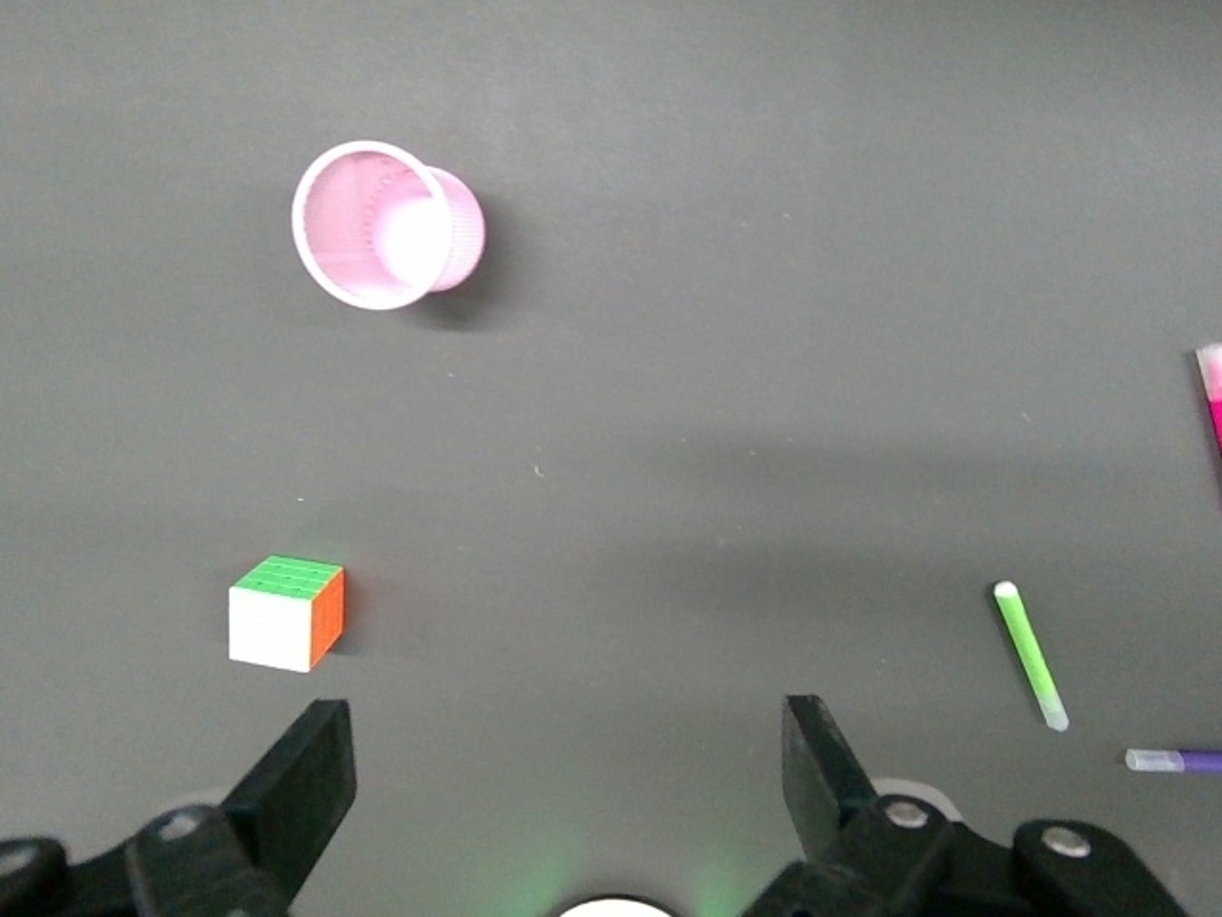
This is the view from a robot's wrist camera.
### I need the width of the colour cube at (287, 612).
(1) 174 millimeters
(2) 42 millimeters
(3) 86 millimeters
(4) 21 millimeters
3

### At what distance from the camera does the colour cube at (287, 612) appear?
(1) 329 millimeters
(2) 205 millimeters
(3) 530 millimeters
3

### What's the range from the camera to the pale pink cup at (390, 222)?
(1) 1707 millimeters
(2) 1125 millimeters
(3) 488 millimeters
(4) 741 millimeters
3

